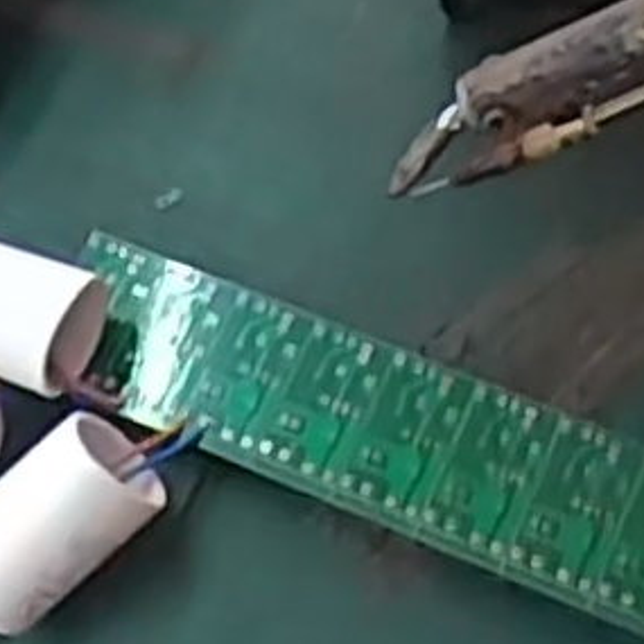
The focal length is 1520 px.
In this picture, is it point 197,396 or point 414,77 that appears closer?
point 197,396

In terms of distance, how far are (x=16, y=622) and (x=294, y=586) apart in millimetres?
61

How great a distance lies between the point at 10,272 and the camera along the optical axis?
355 millimetres

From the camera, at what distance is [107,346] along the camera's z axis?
36.4 centimetres

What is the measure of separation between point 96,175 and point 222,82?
4.2 cm

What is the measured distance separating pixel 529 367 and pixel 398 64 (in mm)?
89

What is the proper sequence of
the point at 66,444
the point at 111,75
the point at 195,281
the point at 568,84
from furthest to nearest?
1. the point at 111,75
2. the point at 195,281
3. the point at 66,444
4. the point at 568,84

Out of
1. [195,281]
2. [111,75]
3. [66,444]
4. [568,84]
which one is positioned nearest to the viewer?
[568,84]

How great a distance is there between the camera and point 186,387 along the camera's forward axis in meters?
0.357

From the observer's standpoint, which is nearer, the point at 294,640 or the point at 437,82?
the point at 294,640

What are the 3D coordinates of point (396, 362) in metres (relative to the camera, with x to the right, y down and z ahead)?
(0.017, 0.009, 0.353)

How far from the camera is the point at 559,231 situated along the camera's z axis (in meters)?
0.377

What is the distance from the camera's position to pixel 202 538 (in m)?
0.356

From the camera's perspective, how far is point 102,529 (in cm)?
33.1

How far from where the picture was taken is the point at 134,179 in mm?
403

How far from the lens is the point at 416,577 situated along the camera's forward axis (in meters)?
0.348

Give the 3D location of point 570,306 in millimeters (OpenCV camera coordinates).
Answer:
(60, -4, 367)

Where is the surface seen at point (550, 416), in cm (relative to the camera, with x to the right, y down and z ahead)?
(5.2, 2.1, 34.3)

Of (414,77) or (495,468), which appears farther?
(414,77)

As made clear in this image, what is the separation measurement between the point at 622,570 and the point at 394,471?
0.179 ft

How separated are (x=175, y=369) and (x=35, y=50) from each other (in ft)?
0.382

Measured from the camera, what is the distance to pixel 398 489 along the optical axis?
1.118 ft

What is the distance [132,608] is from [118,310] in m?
0.070
